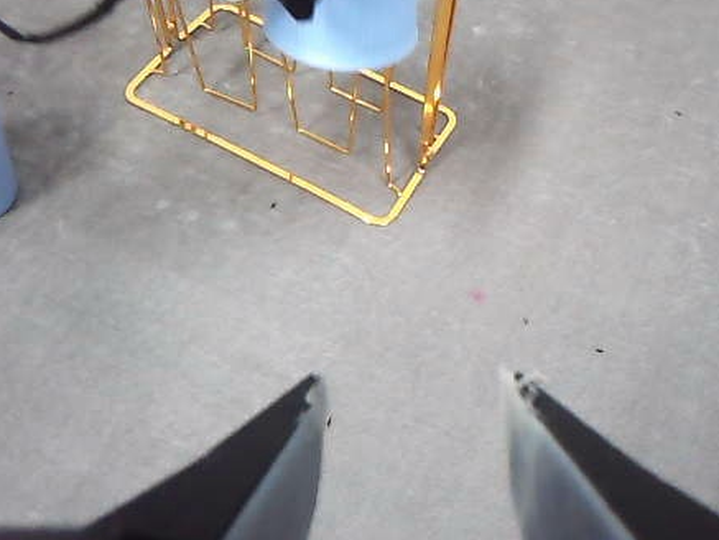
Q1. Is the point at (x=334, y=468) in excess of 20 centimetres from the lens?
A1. Yes.

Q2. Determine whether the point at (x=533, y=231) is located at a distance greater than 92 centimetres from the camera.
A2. No.

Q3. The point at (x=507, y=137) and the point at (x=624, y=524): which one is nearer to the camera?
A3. The point at (x=624, y=524).

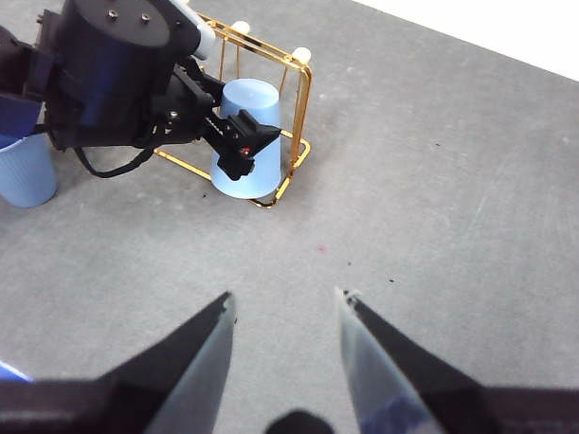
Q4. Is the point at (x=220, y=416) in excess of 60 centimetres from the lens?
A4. No.

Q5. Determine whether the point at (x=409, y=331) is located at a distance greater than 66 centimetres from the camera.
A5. No.

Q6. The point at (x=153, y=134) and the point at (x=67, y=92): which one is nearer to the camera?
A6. The point at (x=67, y=92).

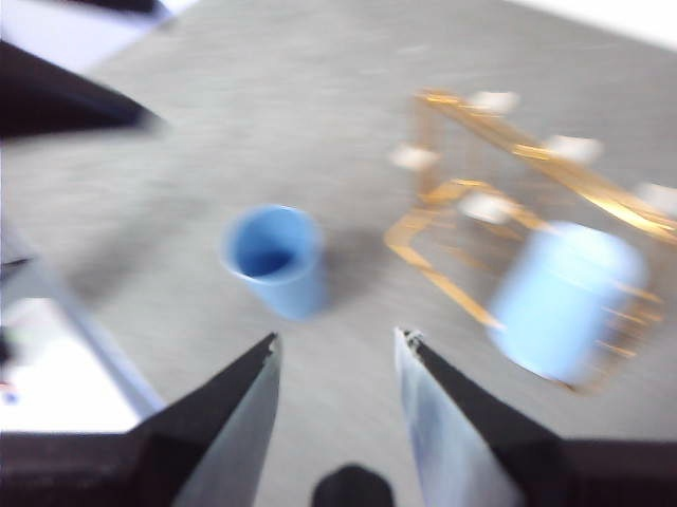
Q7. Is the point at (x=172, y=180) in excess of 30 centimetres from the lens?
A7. Yes.

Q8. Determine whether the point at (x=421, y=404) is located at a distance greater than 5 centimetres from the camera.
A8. Yes.

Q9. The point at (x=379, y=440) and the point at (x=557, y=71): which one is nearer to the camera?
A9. The point at (x=379, y=440).

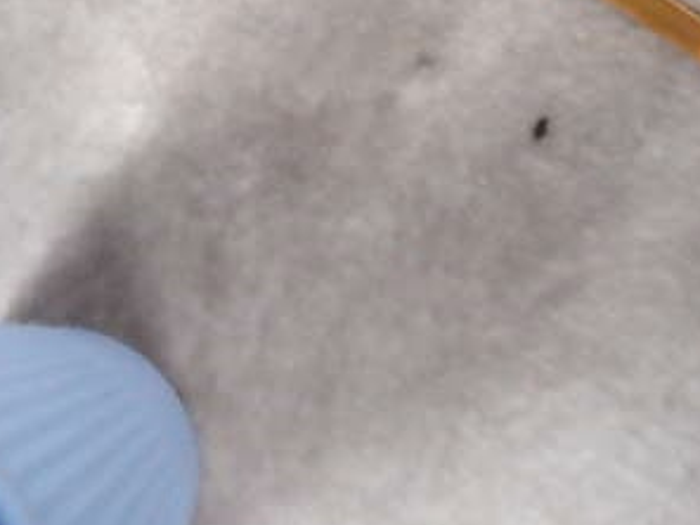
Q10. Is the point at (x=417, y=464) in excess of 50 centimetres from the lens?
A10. No.

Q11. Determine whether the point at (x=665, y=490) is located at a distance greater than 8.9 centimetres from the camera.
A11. Yes.

